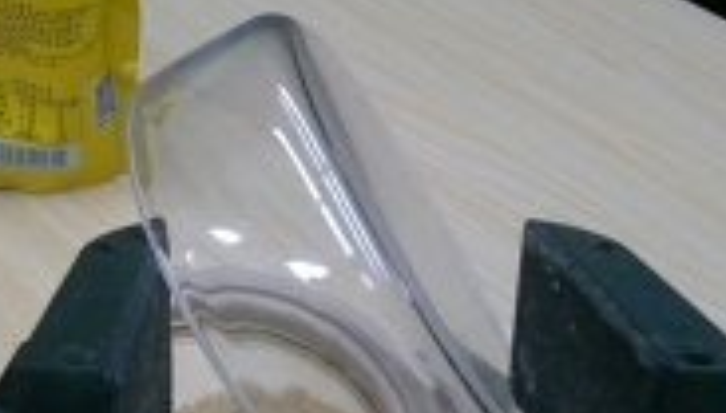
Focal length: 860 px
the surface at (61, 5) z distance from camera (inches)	10.6
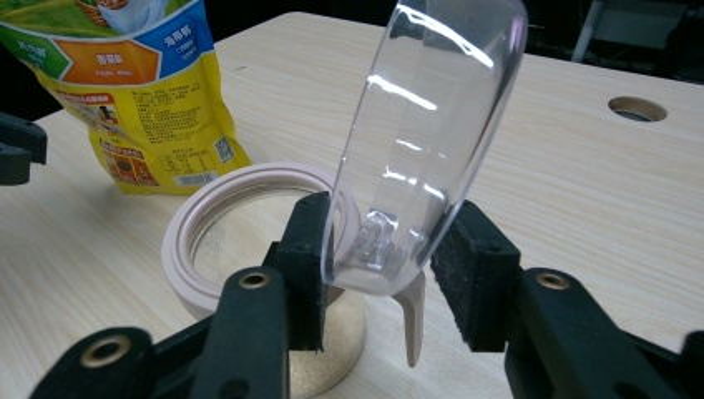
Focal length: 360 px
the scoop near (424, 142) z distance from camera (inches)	2.7
